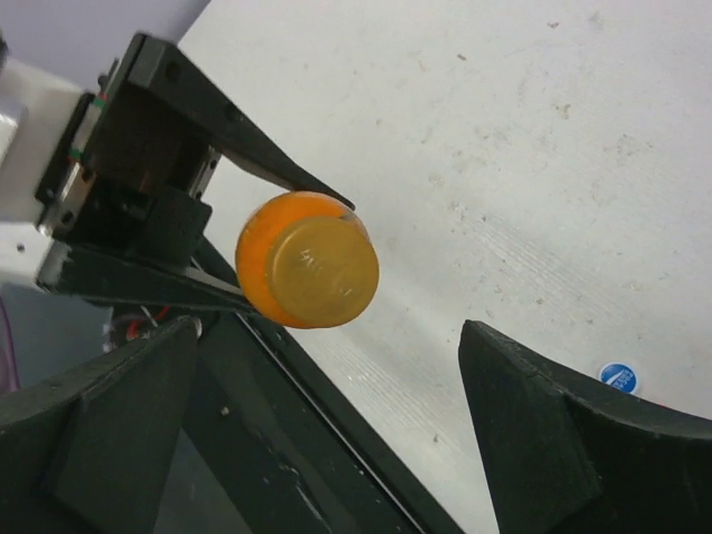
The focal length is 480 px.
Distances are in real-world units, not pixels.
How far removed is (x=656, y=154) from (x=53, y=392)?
0.48 m

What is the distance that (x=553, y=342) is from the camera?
1.401ft

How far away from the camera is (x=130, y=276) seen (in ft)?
0.68

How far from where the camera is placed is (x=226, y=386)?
0.54 meters

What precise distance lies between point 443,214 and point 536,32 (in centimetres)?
21.0

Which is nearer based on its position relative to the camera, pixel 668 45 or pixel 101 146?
pixel 101 146

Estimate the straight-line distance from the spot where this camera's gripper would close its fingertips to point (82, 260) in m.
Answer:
0.11

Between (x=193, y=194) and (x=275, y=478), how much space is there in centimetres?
34.2

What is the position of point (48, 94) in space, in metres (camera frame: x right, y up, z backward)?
(-0.114, 0.064, -0.172)

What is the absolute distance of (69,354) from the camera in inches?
25.07

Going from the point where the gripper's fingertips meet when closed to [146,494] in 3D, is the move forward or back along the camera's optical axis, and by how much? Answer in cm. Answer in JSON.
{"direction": "back", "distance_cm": 3.9}

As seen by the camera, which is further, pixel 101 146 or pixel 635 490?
pixel 101 146

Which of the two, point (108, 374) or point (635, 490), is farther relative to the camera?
point (108, 374)

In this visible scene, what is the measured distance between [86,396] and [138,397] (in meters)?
0.02

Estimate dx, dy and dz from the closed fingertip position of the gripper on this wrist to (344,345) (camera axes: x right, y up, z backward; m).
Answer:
(-0.003, -0.063, -0.351)

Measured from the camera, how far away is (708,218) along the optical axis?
1.330ft

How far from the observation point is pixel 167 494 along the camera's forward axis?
53.5 centimetres

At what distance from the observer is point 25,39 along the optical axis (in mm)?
580

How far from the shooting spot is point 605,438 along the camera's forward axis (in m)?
0.07

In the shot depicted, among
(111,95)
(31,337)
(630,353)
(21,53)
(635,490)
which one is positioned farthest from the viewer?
(31,337)

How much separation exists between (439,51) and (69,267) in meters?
0.47

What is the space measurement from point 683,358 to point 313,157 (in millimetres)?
409

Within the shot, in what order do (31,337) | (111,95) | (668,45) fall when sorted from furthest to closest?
1. (31,337)
2. (668,45)
3. (111,95)

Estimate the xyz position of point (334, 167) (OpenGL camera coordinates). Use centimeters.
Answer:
(-2.5, 11.4, -55.1)

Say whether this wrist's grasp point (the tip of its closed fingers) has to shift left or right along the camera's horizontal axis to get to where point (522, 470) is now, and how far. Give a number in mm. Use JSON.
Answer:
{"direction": "right", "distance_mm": 45}

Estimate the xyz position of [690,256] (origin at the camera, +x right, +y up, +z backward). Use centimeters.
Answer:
(27.4, 0.9, -40.4)

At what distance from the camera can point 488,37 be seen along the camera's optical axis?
51.6cm
